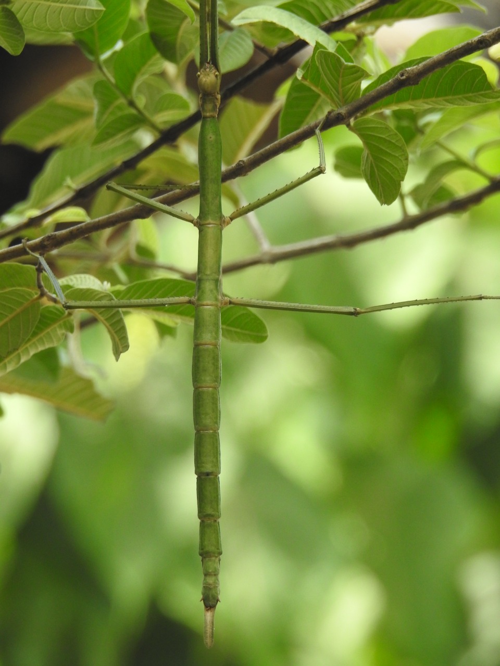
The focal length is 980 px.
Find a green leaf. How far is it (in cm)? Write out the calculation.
Position in the image: (172, 287)
Edges: (126, 285), (266, 333)
Size in pixels = sqrt((266 - 126)^2 + (333 - 285)^2) = 148 px
Actual size ≈ 3.9 cm
Distance = focal length * actual size / size in pixels = 980 * 3.9 / 148 = 25.8 cm
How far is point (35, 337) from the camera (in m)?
0.247
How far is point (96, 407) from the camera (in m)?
0.316
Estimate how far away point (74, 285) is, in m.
0.246
